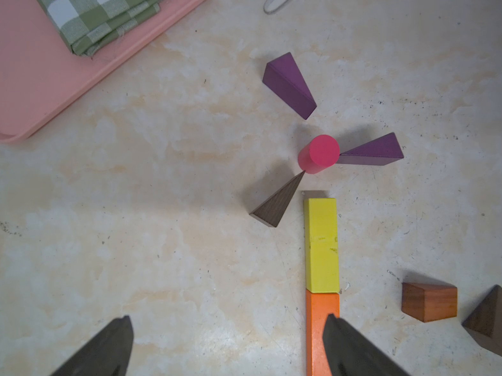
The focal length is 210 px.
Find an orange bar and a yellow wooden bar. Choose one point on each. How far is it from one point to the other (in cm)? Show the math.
Orange bar: pixel (322, 302), depth ≈ 21.2 cm
Yellow wooden bar: pixel (320, 217), depth ≈ 21.6 cm
Gap in the image plane ≈ 7.8 cm
Depth gap = 21.6 - 21.2 = 0.4 cm
Total distance = √(gap in the image plane² + depth gap²) = √(7.8² + 0.4²) = 7.8 cm
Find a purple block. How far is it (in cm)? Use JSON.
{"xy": [283, 79], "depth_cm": 21.2}
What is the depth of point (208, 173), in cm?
23.2
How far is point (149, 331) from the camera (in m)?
0.220
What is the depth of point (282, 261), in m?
0.227
